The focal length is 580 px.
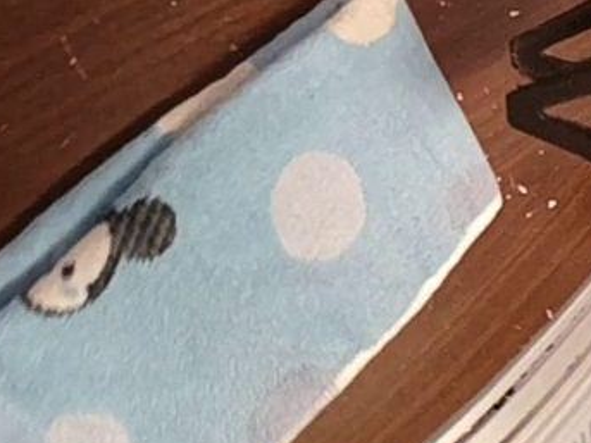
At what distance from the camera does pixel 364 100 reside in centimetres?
24.1

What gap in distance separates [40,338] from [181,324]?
0.169 ft

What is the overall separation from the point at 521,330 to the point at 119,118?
0.847 feet

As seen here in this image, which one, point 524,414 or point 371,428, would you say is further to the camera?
point 524,414

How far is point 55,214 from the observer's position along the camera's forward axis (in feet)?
0.608

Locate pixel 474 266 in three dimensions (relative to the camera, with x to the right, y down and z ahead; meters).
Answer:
(0.097, 0.024, 0.303)

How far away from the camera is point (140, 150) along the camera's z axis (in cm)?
20.0

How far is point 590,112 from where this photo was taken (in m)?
0.359

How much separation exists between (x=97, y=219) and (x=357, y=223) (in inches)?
4.27

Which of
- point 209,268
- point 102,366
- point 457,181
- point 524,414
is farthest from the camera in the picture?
point 524,414

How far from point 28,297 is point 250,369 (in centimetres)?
8.9

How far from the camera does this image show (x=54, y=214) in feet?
0.608

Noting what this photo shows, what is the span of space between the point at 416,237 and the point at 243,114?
3.90 inches

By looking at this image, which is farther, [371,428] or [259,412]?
[371,428]

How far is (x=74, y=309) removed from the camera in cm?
17.7

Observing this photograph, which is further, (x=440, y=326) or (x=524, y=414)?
(x=524, y=414)

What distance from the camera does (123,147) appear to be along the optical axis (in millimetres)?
205

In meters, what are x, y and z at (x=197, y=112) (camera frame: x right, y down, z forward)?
(-0.036, -0.040, 0.209)

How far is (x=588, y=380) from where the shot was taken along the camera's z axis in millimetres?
370

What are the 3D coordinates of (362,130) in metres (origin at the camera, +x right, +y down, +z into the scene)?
(0.029, -0.039, 0.243)

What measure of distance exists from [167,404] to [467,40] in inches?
9.21

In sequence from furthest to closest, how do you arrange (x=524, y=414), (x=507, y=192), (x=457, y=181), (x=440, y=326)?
(x=524, y=414), (x=507, y=192), (x=440, y=326), (x=457, y=181)

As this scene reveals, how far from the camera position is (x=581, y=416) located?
371 mm
